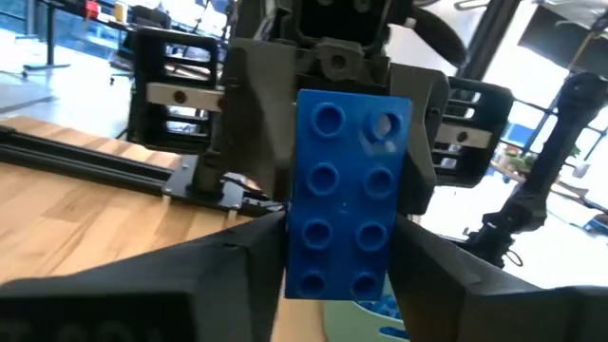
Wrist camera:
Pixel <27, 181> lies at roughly 42.7 centimeters from the camera.
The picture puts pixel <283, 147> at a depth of 9.3 centimeters.
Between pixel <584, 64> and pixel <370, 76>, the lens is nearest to pixel <370, 76>.
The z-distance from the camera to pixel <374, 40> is 16.1 centimeters.
